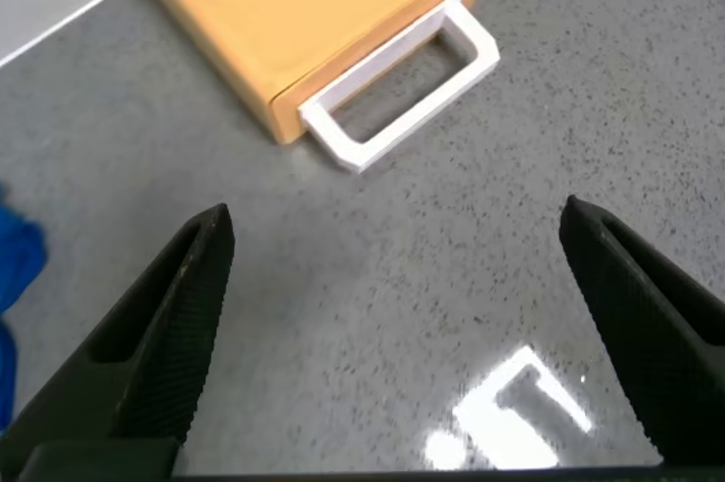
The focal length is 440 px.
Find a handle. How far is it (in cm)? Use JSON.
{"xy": [450, 21], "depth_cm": 32.6}
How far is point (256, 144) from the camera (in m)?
0.348
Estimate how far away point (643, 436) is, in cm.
31.1
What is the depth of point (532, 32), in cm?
37.0
